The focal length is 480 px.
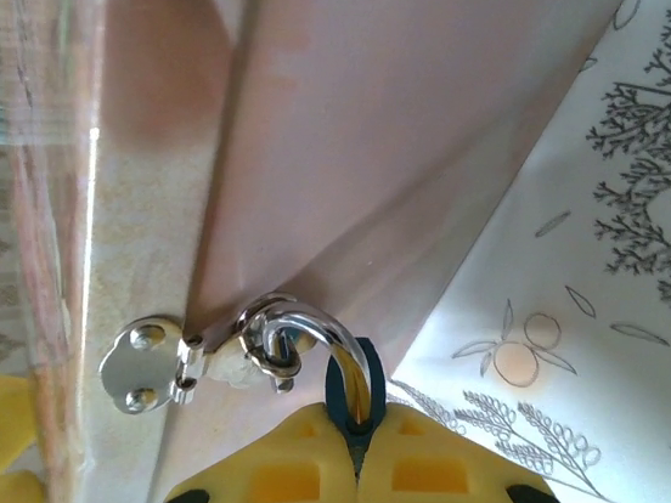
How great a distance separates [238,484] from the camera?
66 millimetres

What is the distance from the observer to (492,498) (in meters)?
0.06

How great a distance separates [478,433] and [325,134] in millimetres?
88

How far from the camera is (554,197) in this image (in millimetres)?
97

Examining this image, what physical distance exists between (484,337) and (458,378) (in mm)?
15

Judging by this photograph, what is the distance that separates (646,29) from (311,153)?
65 millimetres

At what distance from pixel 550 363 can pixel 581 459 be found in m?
0.02

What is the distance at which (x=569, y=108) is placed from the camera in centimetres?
9.3

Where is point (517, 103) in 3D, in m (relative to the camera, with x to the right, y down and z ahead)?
(0.032, -0.026, 0.082)

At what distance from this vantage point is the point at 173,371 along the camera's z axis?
0.08m

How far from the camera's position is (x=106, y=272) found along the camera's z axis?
6.5cm

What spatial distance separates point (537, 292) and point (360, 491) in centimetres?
6.1

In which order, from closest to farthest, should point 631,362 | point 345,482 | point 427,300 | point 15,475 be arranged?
point 345,482 → point 631,362 → point 427,300 → point 15,475

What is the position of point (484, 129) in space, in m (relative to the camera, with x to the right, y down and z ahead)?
(0.026, -0.022, 0.083)

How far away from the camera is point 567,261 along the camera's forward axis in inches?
3.77

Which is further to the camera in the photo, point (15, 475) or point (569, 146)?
point (15, 475)

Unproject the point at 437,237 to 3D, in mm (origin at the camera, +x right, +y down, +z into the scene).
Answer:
(22, -3, 101)

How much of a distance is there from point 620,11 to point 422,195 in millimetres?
49

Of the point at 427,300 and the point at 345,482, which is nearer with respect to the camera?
the point at 345,482

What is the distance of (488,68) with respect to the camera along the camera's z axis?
72 millimetres

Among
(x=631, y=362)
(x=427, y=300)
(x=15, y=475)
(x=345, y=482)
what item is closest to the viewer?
(x=345, y=482)

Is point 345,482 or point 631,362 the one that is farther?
point 631,362

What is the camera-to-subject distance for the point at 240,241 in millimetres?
72
